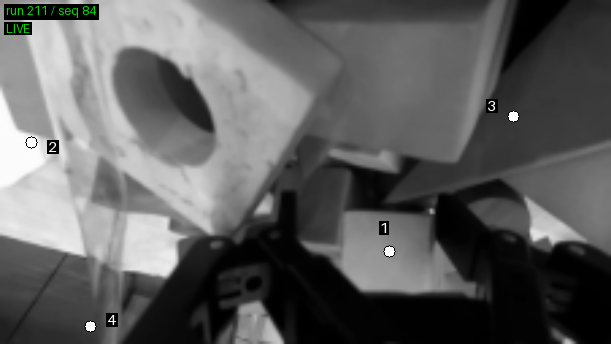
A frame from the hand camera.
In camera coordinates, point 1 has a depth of 157 mm.
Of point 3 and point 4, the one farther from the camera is point 4.
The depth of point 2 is 278 mm.
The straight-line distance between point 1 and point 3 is 76 mm.
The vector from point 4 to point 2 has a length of 2143 mm.
